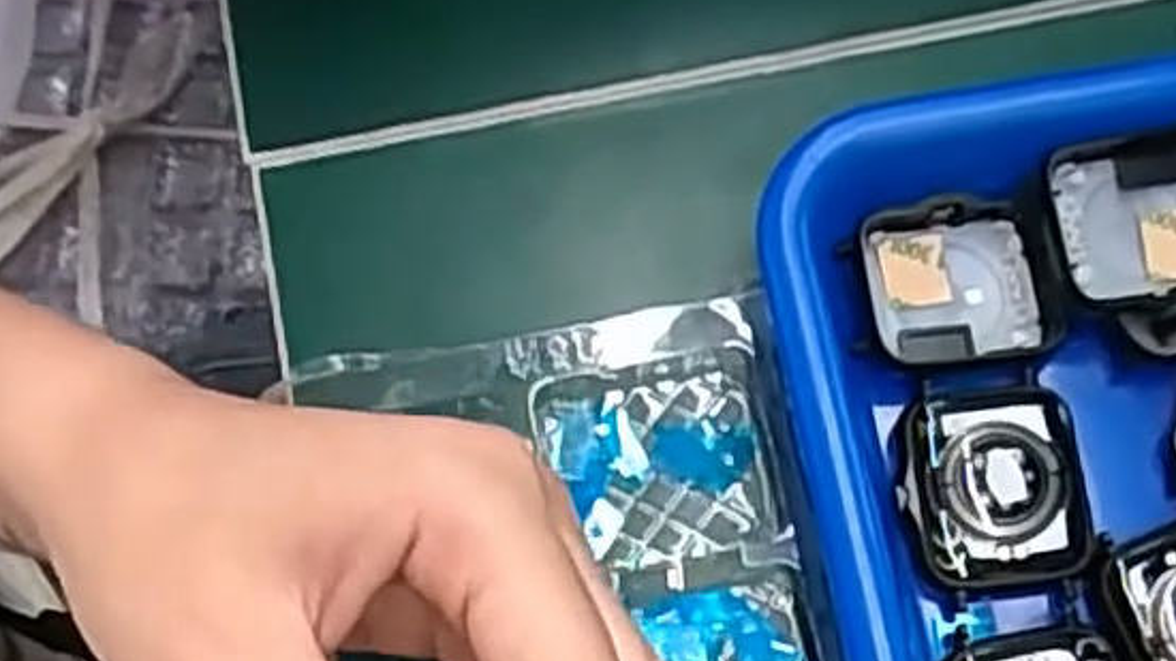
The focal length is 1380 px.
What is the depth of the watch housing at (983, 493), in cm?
28.1
